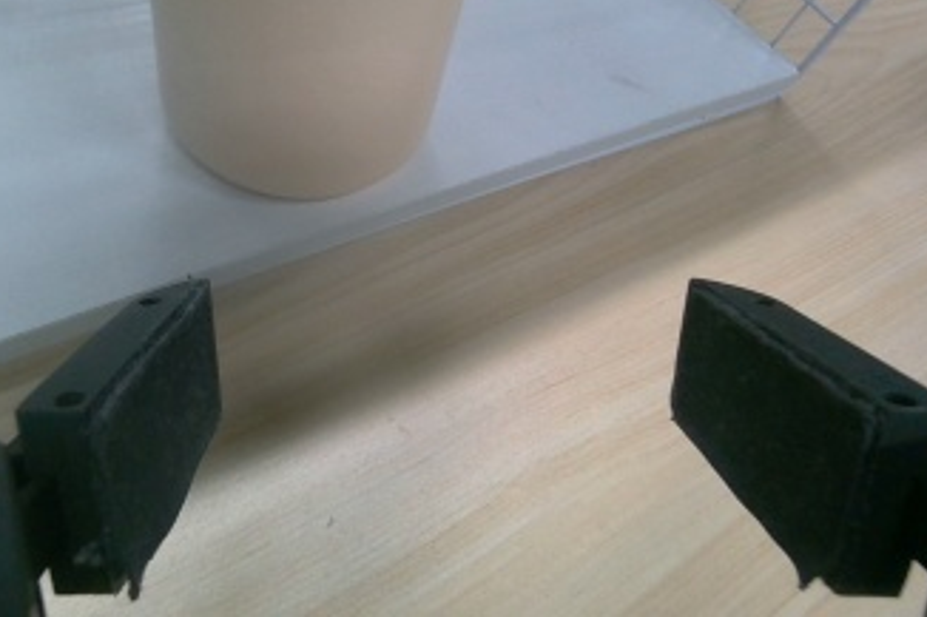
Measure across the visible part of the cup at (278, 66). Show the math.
Physical span: about 7.6 cm
Edge pixels: (160, 66), (442, 66)
Apparent span = 442 - 160 = 282 px
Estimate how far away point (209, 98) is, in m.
0.16
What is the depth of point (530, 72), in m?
0.24
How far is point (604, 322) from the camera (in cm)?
20.2
